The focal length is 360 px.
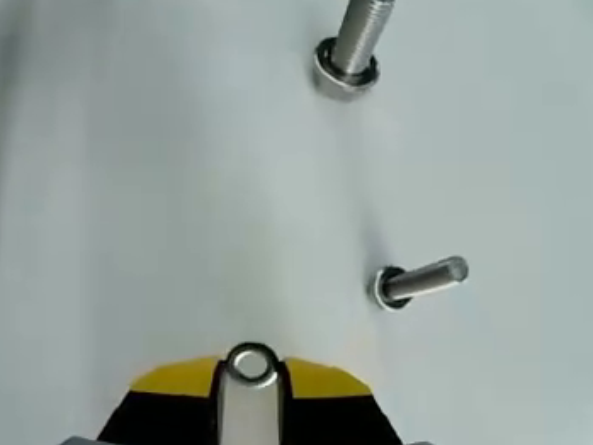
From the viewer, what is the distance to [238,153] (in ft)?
0.552

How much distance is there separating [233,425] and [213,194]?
104 mm

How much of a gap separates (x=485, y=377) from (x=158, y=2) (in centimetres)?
29.4

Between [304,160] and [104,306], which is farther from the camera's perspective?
[304,160]

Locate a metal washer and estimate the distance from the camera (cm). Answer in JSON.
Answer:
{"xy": [252, 367], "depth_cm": 13.1}

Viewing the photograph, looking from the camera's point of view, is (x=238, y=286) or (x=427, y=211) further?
(x=427, y=211)

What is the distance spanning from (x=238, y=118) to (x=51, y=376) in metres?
0.156

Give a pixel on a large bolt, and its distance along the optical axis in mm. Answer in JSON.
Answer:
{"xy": [352, 39], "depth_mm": 152}

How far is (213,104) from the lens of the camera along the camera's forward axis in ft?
0.570

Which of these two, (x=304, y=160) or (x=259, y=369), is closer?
(x=259, y=369)

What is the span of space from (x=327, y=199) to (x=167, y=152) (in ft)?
0.262

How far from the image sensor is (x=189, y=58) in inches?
7.08

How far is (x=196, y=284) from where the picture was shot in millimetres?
149

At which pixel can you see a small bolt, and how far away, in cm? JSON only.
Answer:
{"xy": [420, 282], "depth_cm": 12.4}

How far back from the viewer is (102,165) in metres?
0.155

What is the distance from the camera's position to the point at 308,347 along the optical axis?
150mm

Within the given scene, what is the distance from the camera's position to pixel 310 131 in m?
0.178

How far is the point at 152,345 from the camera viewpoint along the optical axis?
0.138m

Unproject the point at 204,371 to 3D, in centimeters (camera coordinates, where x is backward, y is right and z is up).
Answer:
(-9.4, -2.5, -4.3)

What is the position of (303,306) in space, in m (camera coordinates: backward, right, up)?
(-0.154, 0.004, -0.036)
